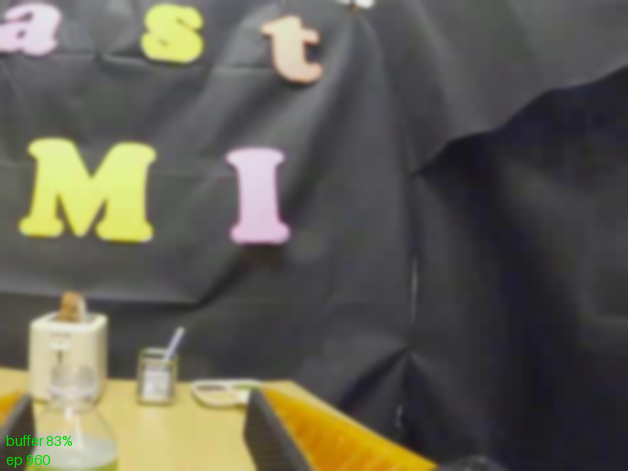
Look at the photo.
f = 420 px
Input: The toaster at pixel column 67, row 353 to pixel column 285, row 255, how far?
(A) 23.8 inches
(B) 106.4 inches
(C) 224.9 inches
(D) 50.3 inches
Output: (A)
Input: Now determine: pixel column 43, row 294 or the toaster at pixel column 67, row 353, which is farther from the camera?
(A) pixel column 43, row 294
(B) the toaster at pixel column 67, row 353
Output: (A)
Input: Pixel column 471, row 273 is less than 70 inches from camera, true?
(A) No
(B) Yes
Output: (B)
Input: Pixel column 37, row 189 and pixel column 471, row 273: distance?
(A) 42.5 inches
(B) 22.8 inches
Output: (A)
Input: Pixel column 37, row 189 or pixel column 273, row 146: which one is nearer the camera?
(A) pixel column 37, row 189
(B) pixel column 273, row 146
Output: (A)
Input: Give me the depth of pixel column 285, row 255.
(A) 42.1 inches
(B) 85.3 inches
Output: (A)
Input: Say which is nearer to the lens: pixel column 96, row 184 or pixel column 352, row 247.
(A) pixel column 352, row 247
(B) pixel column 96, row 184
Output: (B)
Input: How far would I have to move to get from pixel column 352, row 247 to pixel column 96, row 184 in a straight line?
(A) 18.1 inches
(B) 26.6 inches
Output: (B)
